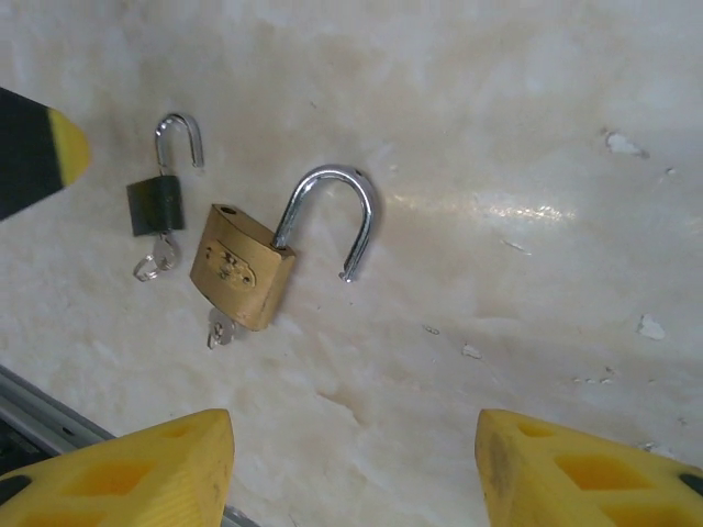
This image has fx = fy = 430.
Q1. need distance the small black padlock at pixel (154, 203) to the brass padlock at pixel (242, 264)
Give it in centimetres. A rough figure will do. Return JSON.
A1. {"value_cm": 7}

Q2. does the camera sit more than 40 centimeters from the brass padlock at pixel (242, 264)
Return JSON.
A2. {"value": false}

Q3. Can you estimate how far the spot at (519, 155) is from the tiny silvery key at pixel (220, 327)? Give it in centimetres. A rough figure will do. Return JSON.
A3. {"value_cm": 16}

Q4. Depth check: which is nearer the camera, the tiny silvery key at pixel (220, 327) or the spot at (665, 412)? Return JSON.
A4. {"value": "spot at (665, 412)"}

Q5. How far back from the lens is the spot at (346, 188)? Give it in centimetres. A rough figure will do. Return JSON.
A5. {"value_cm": 17}

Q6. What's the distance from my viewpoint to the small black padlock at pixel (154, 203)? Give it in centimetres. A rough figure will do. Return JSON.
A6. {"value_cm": 22}

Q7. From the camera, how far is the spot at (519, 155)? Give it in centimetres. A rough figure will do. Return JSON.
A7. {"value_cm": 14}

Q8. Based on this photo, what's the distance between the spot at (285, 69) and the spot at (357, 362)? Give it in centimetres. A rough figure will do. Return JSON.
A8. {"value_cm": 13}

